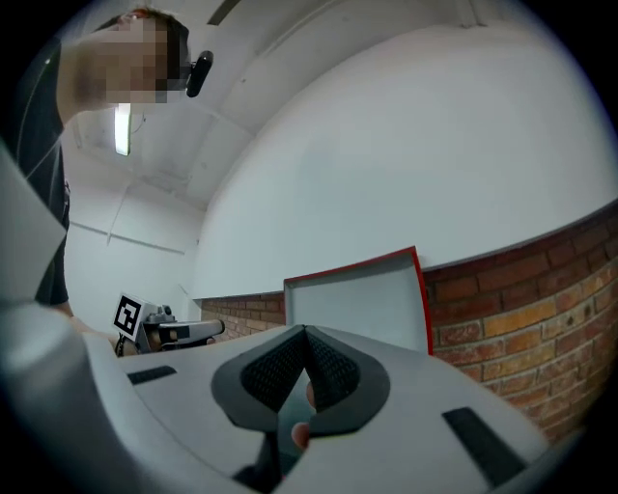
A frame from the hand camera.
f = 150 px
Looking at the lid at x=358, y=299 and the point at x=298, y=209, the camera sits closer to the lid at x=358, y=299.
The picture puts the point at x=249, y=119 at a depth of 1193 mm.
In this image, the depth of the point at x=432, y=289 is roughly 305 mm.
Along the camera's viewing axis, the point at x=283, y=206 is 592 mm out.
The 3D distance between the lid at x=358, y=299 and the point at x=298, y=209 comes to 364 mm.
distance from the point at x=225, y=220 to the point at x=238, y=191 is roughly 277 mm
